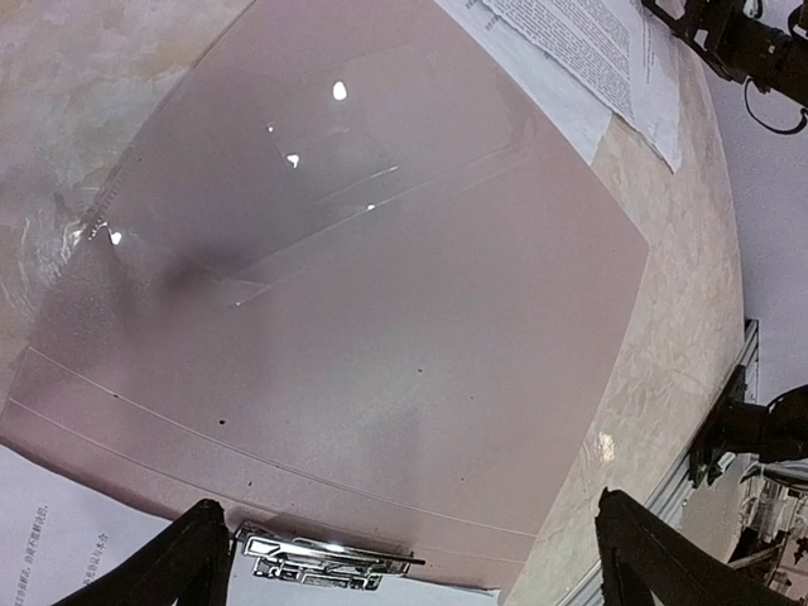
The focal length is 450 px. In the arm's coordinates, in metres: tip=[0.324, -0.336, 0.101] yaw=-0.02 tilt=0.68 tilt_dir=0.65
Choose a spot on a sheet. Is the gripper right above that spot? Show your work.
Sheet: at (610, 43)
Going straight down, the gripper lands at: (286, 421)
Error right in the image ≈ 0.253 m
Error up in the image ≈ 0.245 m
Image right, in the arm's axes = (cos(yaw), sin(yaw)) = (cos(-0.02), sin(-0.02)) = (1.000, -0.020)
Image up, in the arm's axes = (-sin(yaw), cos(yaw)) = (0.020, 1.000)
Move = error right · image right + error up · image up = 0.253 · (1.000, -0.020) + 0.245 · (0.020, 1.000) = (0.258, 0.240) m
Goal = tip + move = (0.324, -0.336) + (0.258, 0.240) = (0.582, -0.096) m
Distance to move = √(0.258² + 0.240²) = 0.352 m
Lined up (within 0.02 m)? 0.352 ≥ 0.02, so no
